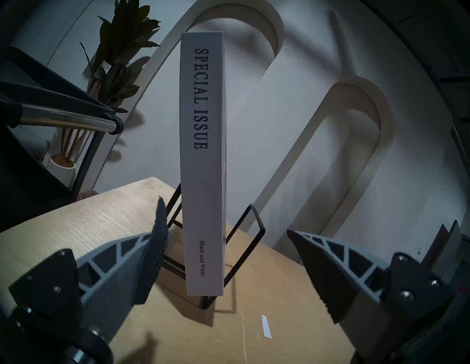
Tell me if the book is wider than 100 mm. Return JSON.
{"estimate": false}

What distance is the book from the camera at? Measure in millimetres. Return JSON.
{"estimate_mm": 154}

